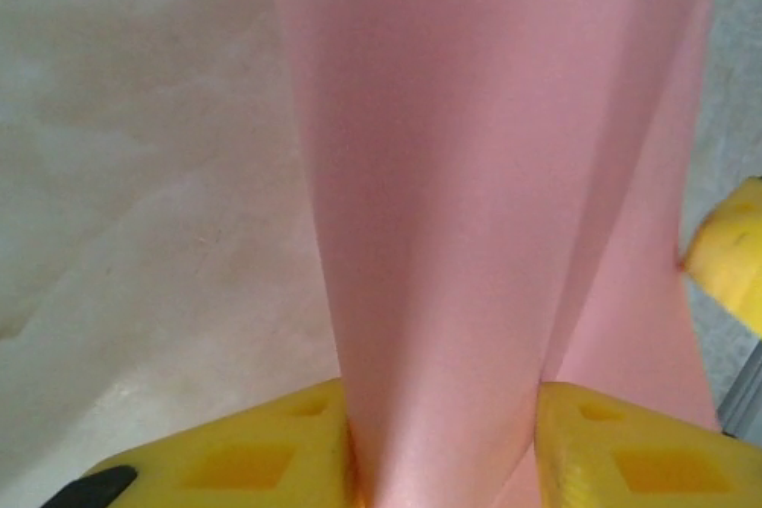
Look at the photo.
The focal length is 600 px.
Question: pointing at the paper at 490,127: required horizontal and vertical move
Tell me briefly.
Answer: 0.3 inches right and 0.9 inches up to line up with the paper at 490,127.

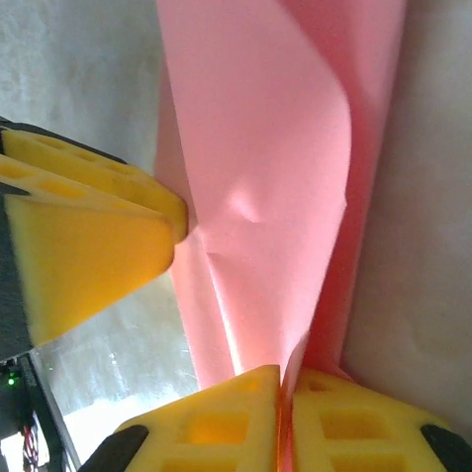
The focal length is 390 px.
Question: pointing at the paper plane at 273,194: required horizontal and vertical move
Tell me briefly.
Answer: 0.1 inches left and 1.6 inches up to line up with the paper plane at 273,194.

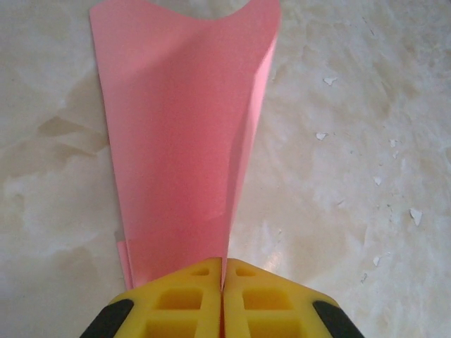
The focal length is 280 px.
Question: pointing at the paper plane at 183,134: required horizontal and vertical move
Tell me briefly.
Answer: 0.7 inches left and 1.2 inches up to line up with the paper plane at 183,134.

